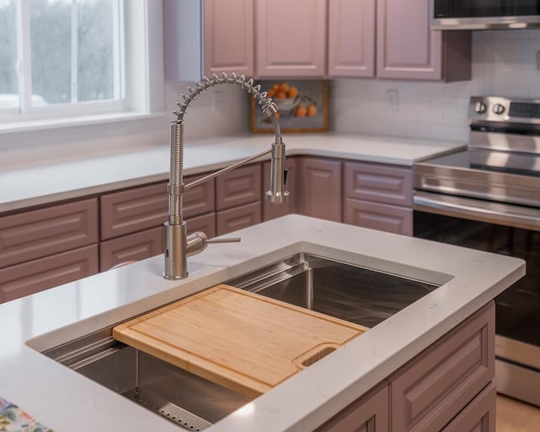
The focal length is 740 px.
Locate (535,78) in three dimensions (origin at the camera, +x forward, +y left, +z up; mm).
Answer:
(3678, -1314, 683)

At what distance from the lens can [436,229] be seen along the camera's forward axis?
3377 millimetres

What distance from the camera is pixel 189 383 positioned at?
1.52 m

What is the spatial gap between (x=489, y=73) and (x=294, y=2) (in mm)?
1098

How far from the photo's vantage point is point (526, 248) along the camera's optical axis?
304 centimetres

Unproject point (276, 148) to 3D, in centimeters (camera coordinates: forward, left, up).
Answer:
(163, -1, 15)

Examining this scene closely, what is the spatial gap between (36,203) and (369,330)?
165 cm

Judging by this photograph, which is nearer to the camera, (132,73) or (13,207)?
(13,207)

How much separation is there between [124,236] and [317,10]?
1716mm

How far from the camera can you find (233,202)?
11.7ft

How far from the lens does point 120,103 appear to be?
157 inches

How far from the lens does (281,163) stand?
1.65 meters

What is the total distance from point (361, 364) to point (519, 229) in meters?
1.93

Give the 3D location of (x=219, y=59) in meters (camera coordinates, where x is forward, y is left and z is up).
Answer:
(3.88, 0.26, 0.82)

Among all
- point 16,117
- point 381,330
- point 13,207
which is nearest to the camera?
point 381,330

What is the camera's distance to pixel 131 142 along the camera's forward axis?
3.91 meters

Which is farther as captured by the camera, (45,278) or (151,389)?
(45,278)

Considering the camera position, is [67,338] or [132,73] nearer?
[67,338]

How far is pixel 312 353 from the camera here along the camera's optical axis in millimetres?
1461

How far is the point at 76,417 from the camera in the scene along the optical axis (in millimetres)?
1140

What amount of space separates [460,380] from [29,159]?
2.43 meters

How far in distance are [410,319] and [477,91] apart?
8.60 feet

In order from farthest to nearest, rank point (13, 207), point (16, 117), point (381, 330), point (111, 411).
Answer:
point (16, 117), point (13, 207), point (381, 330), point (111, 411)
